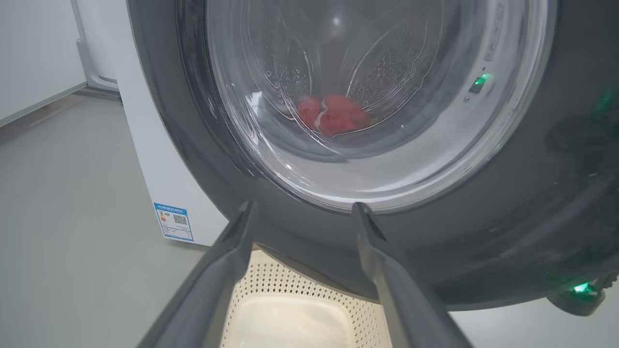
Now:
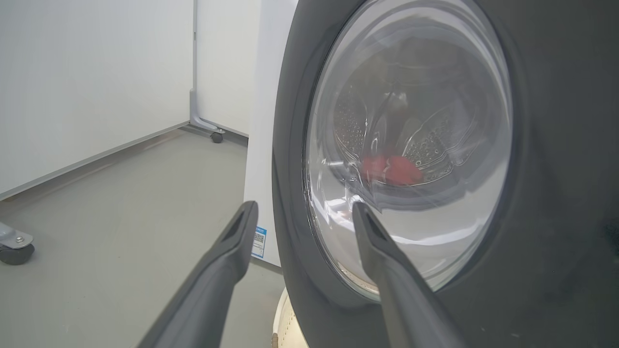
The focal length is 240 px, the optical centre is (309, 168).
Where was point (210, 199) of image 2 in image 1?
[122, 177]
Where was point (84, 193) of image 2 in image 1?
out of view
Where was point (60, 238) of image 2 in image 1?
out of view
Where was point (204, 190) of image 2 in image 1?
[113, 167]
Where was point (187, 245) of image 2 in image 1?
[90, 240]
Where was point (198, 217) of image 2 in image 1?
[106, 202]
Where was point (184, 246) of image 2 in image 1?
[86, 241]
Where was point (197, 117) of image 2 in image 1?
[96, 76]
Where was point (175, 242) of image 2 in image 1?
[74, 238]
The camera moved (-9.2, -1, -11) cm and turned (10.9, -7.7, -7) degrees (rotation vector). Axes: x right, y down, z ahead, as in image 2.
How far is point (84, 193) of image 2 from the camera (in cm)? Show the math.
Same point in image 1: out of view, so can't triangulate
Depth ≈ 66.9 cm
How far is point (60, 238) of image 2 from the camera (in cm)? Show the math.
Same point in image 1: out of view, so can't triangulate
Depth ≈ 53.4 cm
